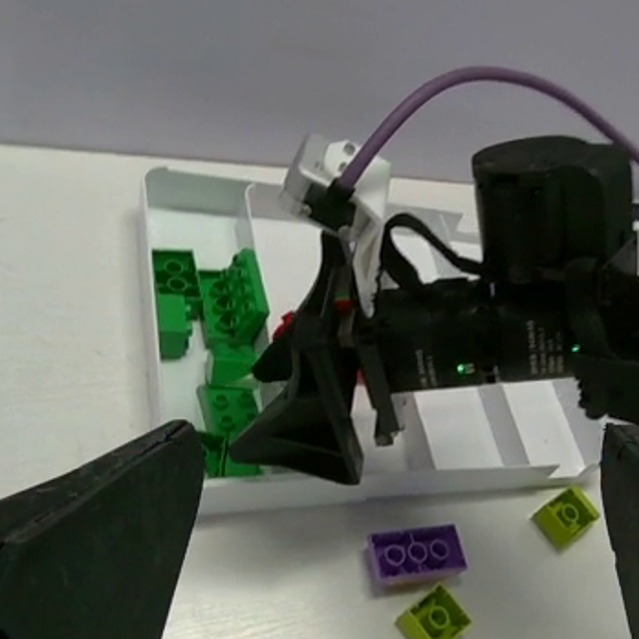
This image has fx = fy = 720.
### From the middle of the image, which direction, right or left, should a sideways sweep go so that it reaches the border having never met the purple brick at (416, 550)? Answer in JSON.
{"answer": "left"}

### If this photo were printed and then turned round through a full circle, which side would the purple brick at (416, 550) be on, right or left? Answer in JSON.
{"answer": "right"}

